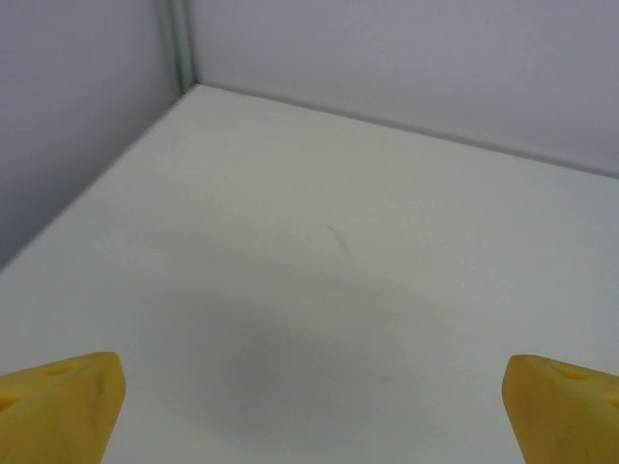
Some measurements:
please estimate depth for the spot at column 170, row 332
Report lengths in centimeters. I'd estimate 27 centimeters.
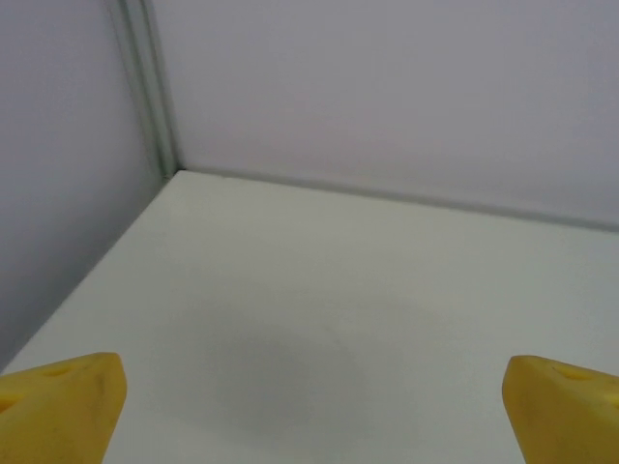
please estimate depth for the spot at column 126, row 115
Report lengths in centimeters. I'd estimate 48 centimeters.
